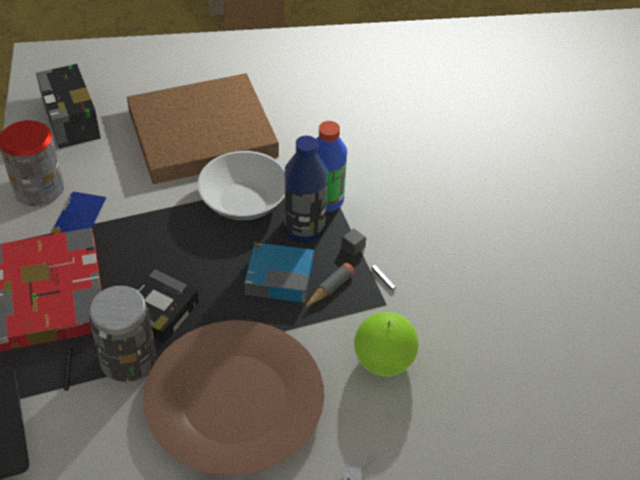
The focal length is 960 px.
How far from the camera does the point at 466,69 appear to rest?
65.26 inches

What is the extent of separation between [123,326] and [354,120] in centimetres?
59.3

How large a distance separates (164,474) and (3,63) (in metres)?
2.249

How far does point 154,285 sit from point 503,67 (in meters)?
0.747

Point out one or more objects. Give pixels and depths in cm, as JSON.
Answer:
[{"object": "box", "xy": [279, 272], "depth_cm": 131.3}]

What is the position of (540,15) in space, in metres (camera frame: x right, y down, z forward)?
(0.404, -0.412, 1.767)

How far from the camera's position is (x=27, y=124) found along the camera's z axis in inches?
54.06

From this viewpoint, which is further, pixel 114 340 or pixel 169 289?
pixel 169 289

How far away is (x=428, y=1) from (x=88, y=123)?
210.2 centimetres

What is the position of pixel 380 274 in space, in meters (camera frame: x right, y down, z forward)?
(0.084, 0.048, 1.342)

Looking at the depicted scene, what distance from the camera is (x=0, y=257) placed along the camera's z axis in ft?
4.324

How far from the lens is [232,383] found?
4.006 feet

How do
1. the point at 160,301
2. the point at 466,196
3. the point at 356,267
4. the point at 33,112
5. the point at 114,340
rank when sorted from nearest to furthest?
the point at 114,340 → the point at 160,301 → the point at 356,267 → the point at 466,196 → the point at 33,112

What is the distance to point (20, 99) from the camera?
1574 mm

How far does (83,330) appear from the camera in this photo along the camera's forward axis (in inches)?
49.62

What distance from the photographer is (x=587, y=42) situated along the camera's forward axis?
1717 millimetres

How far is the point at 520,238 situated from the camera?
4.606ft
